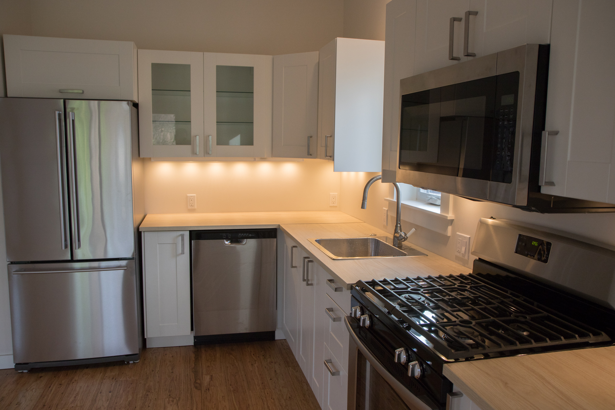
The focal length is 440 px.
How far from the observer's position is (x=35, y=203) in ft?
8.92

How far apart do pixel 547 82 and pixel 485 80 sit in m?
0.21

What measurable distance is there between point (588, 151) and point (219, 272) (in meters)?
2.53

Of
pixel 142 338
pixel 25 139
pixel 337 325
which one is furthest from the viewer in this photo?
pixel 142 338

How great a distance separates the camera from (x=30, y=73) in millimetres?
2793

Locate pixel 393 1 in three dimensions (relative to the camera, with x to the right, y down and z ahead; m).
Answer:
(0.39, -0.92, 2.01)

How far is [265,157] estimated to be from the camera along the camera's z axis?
336cm

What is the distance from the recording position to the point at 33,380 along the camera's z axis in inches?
108

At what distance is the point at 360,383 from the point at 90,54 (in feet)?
8.43

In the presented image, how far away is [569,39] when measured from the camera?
41.7 inches

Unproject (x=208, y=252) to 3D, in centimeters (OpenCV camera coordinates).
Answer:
(-69, 33, 310)

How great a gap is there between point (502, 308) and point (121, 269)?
7.62 feet

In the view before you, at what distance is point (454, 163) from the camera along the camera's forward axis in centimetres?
148

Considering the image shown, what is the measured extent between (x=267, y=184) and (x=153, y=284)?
3.95ft

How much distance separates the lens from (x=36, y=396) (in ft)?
8.41

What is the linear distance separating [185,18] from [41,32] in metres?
1.02

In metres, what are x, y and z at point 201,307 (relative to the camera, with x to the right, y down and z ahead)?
(-0.75, 0.73, 3.14)

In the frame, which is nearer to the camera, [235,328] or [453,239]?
[453,239]

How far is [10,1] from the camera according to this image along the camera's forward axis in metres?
2.86

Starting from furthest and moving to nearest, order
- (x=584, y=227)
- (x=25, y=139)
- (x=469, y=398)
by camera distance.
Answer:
(x=25, y=139), (x=584, y=227), (x=469, y=398)

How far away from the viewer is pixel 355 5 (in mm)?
3412

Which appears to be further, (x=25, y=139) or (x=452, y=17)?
(x=25, y=139)
